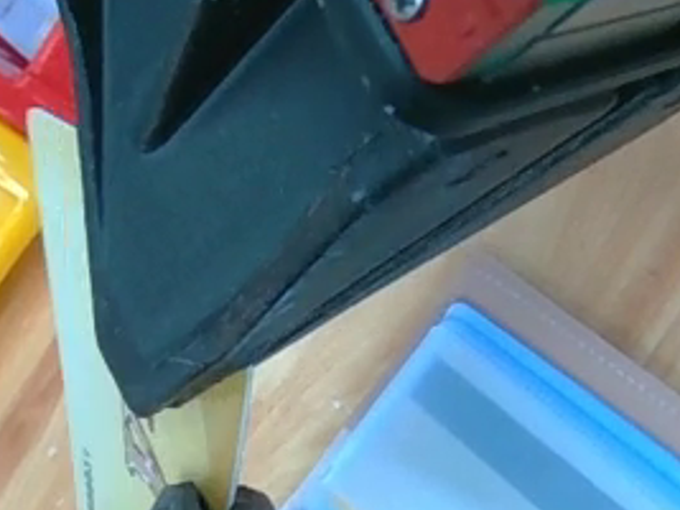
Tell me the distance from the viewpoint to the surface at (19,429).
Depth: 344 mm.

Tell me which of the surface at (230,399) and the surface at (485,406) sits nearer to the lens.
The surface at (230,399) is in front.

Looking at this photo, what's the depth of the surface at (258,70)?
The surface at (258,70) sits about 100 mm away.

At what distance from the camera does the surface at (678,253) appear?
It's roughly 276 mm from the lens.

